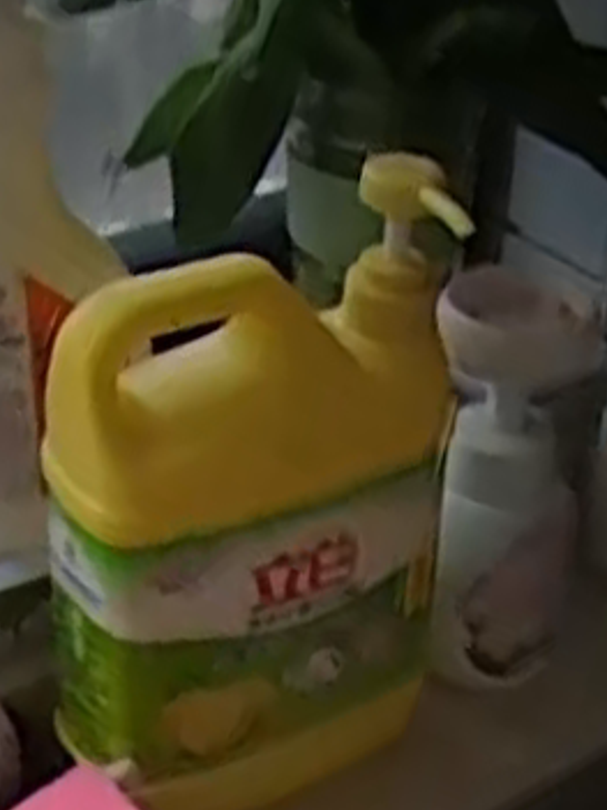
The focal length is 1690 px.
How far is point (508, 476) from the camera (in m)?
0.66
